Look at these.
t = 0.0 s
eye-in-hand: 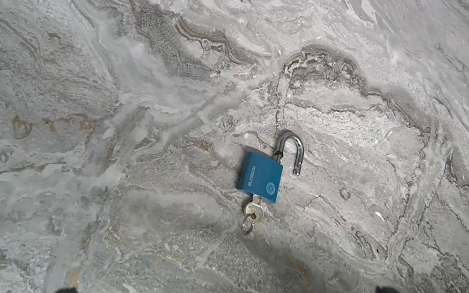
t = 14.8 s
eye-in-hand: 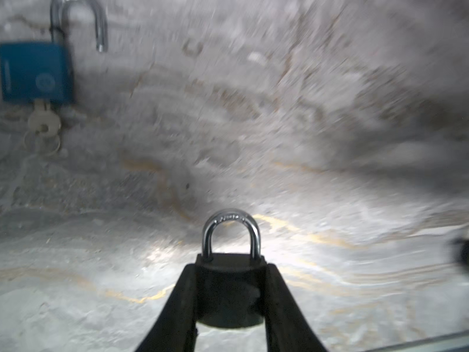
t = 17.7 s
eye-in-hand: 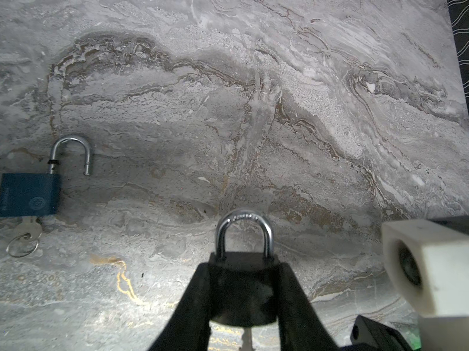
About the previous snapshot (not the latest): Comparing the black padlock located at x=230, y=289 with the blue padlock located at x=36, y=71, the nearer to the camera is the black padlock.
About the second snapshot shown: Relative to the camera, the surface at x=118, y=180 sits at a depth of 0.145 m.
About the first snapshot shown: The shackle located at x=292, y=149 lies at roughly 0.314 m from the camera.
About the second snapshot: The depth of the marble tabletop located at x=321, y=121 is 0.164 m.
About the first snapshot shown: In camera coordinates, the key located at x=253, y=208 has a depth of 0.282 m.
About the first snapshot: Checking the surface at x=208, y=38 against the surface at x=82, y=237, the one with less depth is the surface at x=82, y=237.
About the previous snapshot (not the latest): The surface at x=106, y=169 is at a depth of 0.143 m.
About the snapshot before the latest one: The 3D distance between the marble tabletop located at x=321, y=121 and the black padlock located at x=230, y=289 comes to 0.139 m.
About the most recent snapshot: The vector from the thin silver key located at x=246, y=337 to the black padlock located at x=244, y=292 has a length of 0.036 m.
